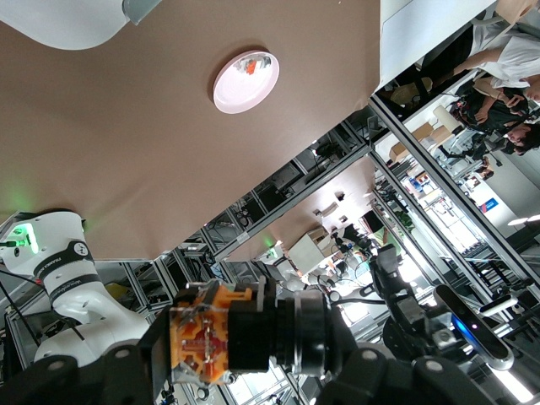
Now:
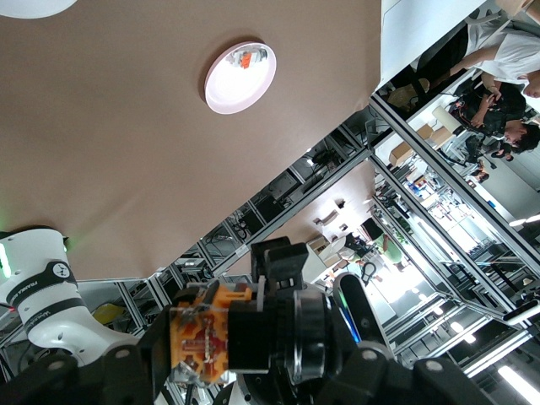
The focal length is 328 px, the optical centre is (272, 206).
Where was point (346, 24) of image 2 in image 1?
[346, 33]
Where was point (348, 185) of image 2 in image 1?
[348, 178]
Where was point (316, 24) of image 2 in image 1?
[317, 34]
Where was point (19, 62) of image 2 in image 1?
[57, 71]
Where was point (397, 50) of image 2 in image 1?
[397, 54]
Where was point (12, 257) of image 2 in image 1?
[39, 236]
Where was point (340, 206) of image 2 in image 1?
[340, 198]
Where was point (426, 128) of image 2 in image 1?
[427, 126]
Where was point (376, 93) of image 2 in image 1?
[376, 93]
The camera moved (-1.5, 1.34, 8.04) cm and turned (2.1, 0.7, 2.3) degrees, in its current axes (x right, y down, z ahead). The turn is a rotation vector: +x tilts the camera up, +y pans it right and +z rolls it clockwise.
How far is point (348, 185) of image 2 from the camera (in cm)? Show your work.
Same point in image 1: (348, 178)
Lens distortion: small
Corrected for the turn = (348, 178) rotated by (-2.1, -0.7, -2.3) degrees = (343, 187)
Parallax in x = 343 - 348 = -5 px, too small to triangulate
Depth by eye ≈ 208.5 cm
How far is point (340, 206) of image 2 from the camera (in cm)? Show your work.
Same point in image 1: (340, 198)
Lens distortion: small
Corrected for the turn = (340, 198) rotated by (-2.1, -0.7, -2.3) degrees = (336, 207)
Parallax in x = 336 - 340 = -4 px, too small to triangulate
Depth by eye ≈ 244.2 cm
